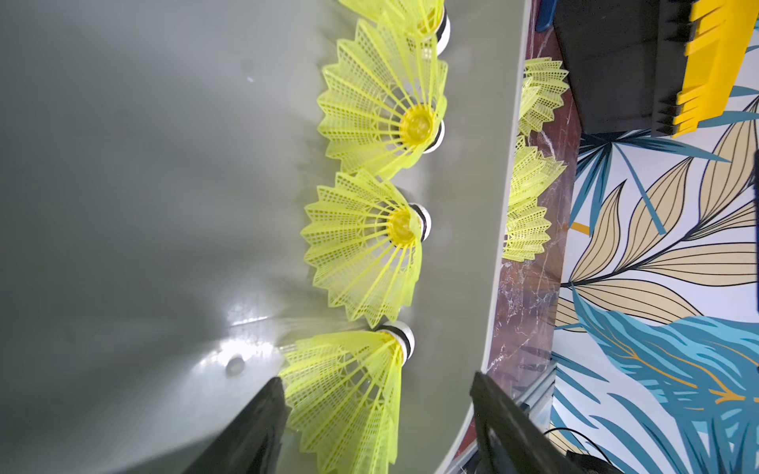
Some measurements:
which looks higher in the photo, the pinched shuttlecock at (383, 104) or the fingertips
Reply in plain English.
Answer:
In the photo, the pinched shuttlecock at (383, 104) appears higher than the fingertips.
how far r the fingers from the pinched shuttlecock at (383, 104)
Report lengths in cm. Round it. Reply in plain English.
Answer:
The pinched shuttlecock at (383, 104) is located 12 centimeters from the end effector's fingertips.
